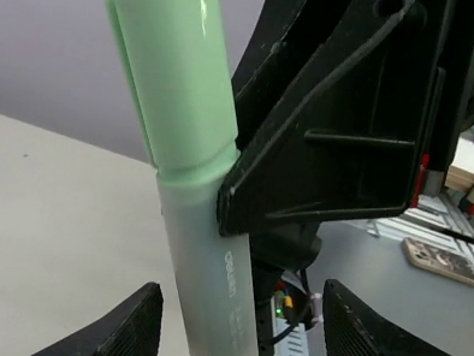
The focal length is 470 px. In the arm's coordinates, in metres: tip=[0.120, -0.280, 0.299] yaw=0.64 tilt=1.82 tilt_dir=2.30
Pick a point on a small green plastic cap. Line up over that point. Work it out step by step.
Small green plastic cap: at (163, 5)
Going straight down, the gripper lands at: (238, 291)
Error right in the picture: about -0.041 m
Error up in the picture: about -0.020 m (measured in the arm's xy plane; from this camera angle, the point appears above the landing spot)
Picture right, in the arm's axes = (cos(yaw), sin(yaw)) = (cos(0.64), sin(0.64)) = (0.802, 0.597)
Picture up, in the arm's axes = (-sin(yaw), cos(yaw)) = (-0.597, 0.802)
Move = error right * picture right + error up * picture up = -0.041 * (0.802, 0.597) + (-0.020) * (-0.597, 0.802) = (-0.021, -0.041) m
Goal = tip + move = (0.120, -0.280) + (-0.021, -0.041) = (0.099, -0.321) m
Distance to move = sqrt((-0.021)^2 + (-0.041)^2) = 0.046 m
Already lined up (within 0.02 m)? 0.046 >= 0.02, so no
